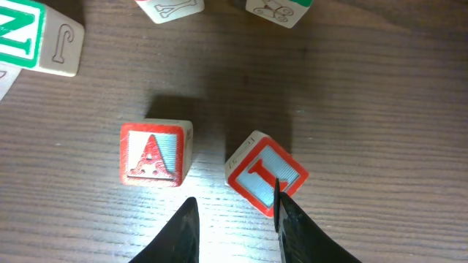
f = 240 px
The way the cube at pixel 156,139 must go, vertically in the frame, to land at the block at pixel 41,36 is up.
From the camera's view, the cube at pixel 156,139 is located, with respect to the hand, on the left.
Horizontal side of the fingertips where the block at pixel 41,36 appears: left
